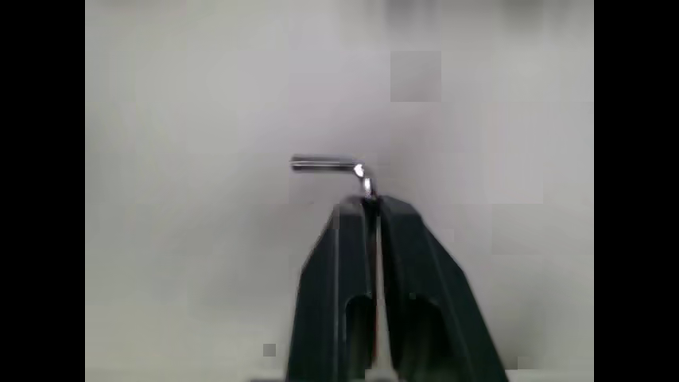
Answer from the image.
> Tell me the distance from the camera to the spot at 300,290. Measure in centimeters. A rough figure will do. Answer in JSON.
{"estimate_cm": 6}
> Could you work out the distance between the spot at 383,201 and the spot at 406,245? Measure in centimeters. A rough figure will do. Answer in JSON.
{"estimate_cm": 2}
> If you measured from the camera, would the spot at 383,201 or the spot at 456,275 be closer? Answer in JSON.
{"estimate": "spot at 456,275"}
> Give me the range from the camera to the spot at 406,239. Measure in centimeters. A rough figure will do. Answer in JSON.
{"estimate_cm": 7}
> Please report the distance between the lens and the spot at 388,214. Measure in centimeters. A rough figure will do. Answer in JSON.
{"estimate_cm": 8}
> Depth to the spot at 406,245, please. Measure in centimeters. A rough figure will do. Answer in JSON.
{"estimate_cm": 7}
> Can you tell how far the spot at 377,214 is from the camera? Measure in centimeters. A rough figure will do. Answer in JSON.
{"estimate_cm": 9}
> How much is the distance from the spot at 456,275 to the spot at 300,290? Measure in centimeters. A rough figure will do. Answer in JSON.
{"estimate_cm": 3}
